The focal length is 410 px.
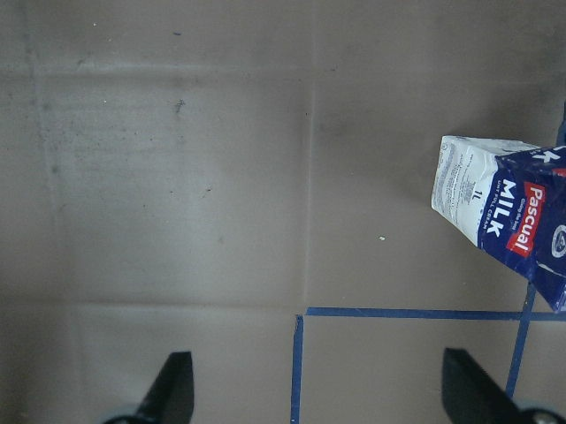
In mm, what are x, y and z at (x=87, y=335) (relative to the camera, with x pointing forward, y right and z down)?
(448, -216, 135)

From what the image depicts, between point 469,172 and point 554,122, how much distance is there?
13.5 centimetres

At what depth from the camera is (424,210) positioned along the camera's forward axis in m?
0.403

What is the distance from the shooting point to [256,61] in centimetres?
36.7

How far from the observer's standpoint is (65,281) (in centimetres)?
43.1

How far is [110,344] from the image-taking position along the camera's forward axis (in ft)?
1.480

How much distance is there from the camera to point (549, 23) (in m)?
0.354

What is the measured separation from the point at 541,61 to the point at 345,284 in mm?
274

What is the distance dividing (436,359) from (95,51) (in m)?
0.460

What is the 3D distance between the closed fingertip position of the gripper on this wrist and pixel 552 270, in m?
0.150

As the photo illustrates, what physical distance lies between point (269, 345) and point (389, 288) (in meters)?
0.144

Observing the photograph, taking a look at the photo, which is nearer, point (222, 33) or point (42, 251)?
point (222, 33)

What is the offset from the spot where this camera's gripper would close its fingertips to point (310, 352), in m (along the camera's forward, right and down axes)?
(0.289, 0.017, 0.095)

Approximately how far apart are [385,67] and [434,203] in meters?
0.134

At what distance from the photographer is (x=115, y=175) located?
0.398 meters

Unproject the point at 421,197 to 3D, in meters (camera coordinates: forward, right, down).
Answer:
(0.399, 0.132, -0.014)

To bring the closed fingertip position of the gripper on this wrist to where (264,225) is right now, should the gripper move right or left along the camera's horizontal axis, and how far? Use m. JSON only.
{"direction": "left", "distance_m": 0.032}

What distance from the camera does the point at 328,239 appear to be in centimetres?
41.3

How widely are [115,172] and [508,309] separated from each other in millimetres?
423

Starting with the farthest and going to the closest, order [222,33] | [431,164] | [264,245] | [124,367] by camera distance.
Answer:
[124,367] → [264,245] → [431,164] → [222,33]

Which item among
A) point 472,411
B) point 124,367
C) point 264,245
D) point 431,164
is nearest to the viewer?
point 472,411

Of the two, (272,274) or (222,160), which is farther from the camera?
(272,274)

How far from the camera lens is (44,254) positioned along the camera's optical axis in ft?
1.387

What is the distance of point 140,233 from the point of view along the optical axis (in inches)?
16.32

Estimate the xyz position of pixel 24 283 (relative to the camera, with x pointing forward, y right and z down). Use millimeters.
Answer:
(432, -275, 75)

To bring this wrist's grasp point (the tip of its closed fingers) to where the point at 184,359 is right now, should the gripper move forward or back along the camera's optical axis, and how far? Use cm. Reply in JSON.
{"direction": "back", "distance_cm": 2.1}

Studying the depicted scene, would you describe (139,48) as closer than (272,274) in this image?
Yes
